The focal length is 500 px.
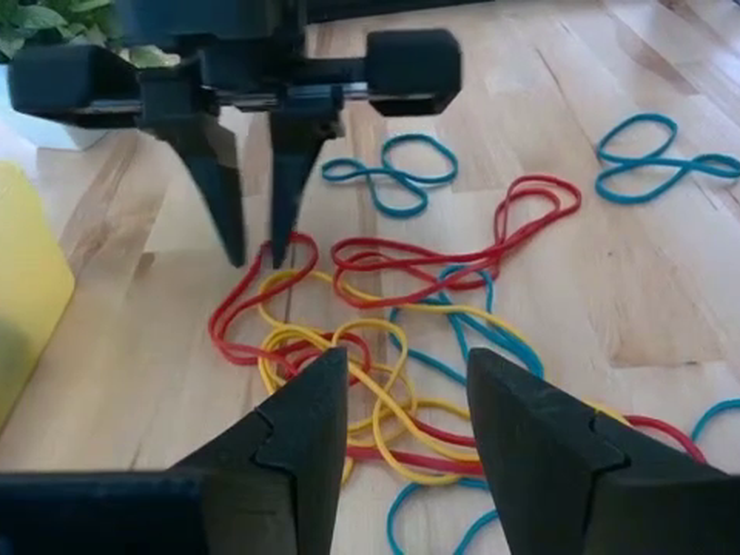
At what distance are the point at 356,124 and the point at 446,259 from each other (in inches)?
5.91

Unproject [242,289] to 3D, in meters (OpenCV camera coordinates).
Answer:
(-0.062, 0.006, 0.244)

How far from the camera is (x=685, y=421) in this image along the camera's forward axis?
6.96 inches

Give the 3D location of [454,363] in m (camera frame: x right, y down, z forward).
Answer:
(0.034, 0.035, 0.203)

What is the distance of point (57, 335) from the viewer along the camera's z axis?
9.32 inches

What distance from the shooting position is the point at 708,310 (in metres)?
0.21

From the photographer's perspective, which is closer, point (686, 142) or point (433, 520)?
point (433, 520)

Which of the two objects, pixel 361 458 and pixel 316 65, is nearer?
pixel 361 458

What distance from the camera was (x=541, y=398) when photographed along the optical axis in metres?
0.08

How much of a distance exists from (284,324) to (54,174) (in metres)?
0.23

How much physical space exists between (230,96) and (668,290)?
0.21 metres

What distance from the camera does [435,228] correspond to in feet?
0.86

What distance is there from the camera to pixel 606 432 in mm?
68

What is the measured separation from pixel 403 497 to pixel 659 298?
0.14m

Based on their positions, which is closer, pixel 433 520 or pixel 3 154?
pixel 433 520

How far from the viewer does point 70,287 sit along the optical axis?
253 millimetres

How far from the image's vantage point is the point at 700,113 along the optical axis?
1.026 ft

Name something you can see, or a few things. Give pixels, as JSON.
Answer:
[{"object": "red band", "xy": [235, 309]}, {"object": "red strand", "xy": [276, 289]}]
